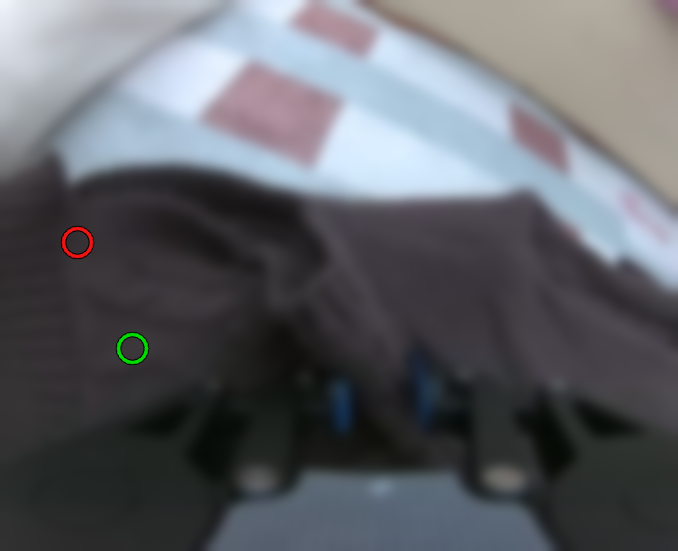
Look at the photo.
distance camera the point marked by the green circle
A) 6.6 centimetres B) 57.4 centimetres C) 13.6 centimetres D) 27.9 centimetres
C

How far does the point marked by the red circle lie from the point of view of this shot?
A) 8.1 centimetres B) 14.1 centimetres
B

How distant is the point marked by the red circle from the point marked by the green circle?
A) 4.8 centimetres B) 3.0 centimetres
A

